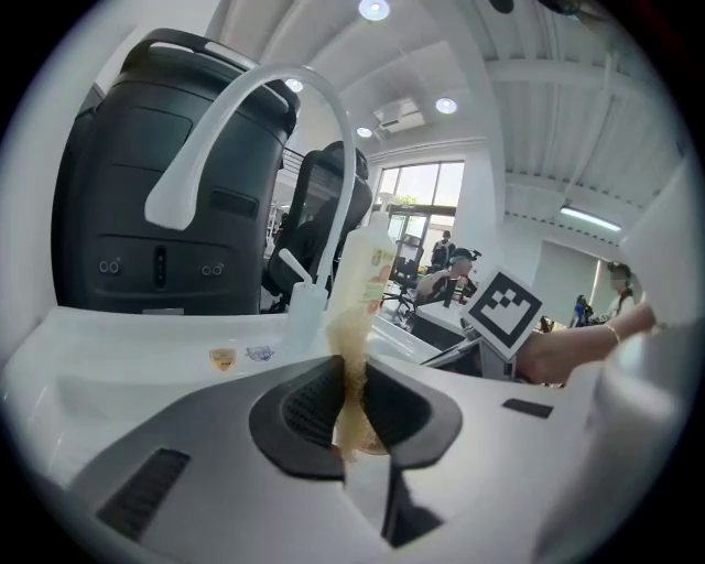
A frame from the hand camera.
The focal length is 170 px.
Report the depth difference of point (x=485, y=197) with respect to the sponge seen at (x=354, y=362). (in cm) about 326.9 centimeters
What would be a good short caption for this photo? A gripper pinches a yellowish scrubber beside a white faucet in a busy workspace.
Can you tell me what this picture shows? A fisheye view over a gripper with black jaws holding a yellowish, sponge-like item at a white sink with a curved faucet and a bottle, with a large black case, office chairs and people in a bright, high-ceilinged room behind.
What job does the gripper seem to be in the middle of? It seems to be handling a yellowish scrubber or sponge at a sink, perhaps for some washing.
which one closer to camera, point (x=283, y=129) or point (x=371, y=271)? point (x=371, y=271)
